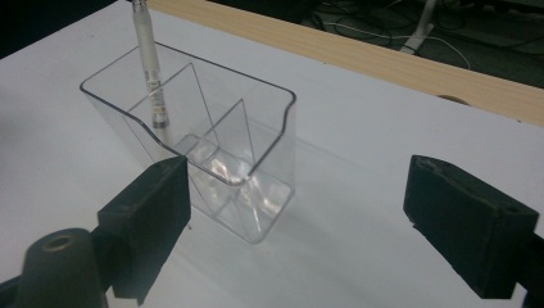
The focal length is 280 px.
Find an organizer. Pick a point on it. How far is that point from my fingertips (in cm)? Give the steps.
Where the fingertips would meet: pixel (293, 170), depth ≈ 11.2 cm
Organizer: pixel (282, 147), depth ≈ 17.4 cm
Forward = object depth - fingertip depth = 17.4 - 11.2 = 6.2 cm
Right of the fingertips ≈ -0.2 cm
Down from the fingertips ≈ -1.0 cm
Distance = sqrt(forward^2 + right^2 + down^2) = sqrt(6.2^2 + (-0.2)^2 + (-1.0)^2) = 6.3 cm
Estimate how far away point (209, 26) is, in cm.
46.7
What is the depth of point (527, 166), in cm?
24.1
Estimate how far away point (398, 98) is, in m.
0.303
